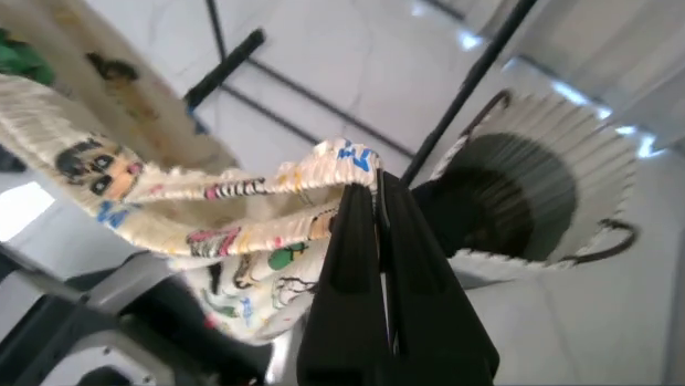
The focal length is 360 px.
The Euclidean distance from the surface at (649, 214) to the surface at (221, 96) measures 1.54 m.
The surface at (649, 214) lies at roughly 1.25 m from the camera.
When the surface at (21, 287) and the surface at (564, 87) are compared by distance to the camera, the closer is the surface at (21, 287).
The distance from the camera to the surface at (425, 123) comes out to 1.26 m.
Between the surface at (527, 162) and the surface at (285, 145), the greater distance from the camera belongs to the surface at (285, 145).
